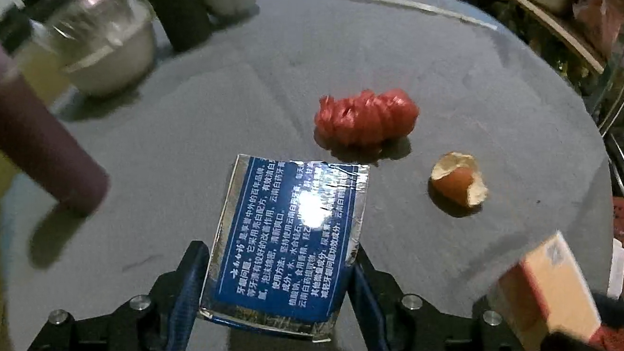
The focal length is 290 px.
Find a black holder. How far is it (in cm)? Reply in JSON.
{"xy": [187, 14], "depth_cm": 37.7}
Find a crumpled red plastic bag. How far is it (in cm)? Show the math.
Pixel: (366, 123)
Edge pixels: (364, 90), (370, 147)
Span in pixels = sqrt((370 - 364)**2 + (147 - 90)**2) = 57 px
Real span ~ 4.7 cm
Depth = focal length * real span / span in pixels = 290 * 4.7 / 57 = 23.9 cm
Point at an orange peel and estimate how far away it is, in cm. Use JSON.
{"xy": [459, 183], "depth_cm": 18.0}
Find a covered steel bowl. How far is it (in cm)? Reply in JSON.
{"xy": [108, 43], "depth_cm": 31.5}
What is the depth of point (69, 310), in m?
0.202
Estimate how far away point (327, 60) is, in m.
0.329
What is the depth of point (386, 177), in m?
0.226
